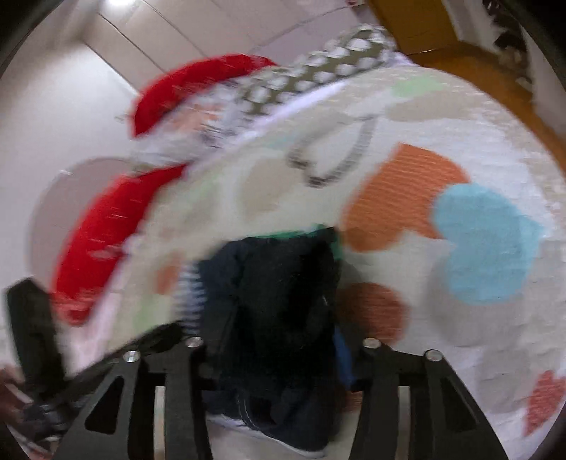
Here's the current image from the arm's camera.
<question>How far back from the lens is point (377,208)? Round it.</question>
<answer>16cm.</answer>
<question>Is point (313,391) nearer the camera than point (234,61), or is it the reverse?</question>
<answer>Point (313,391).</answer>
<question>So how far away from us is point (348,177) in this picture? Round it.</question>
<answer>20cm.</answer>
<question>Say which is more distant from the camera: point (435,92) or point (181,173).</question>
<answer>Point (181,173).</answer>
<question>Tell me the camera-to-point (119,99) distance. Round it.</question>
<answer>138cm.</answer>
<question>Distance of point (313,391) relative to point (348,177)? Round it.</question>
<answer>18cm.</answer>
